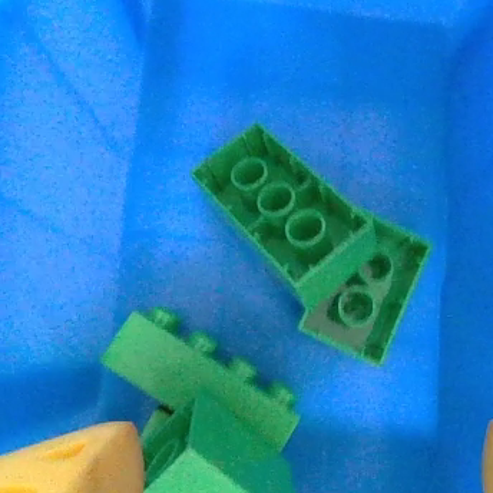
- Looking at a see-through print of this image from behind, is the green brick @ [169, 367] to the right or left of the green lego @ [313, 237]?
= right
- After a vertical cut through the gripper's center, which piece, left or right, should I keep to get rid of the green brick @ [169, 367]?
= right
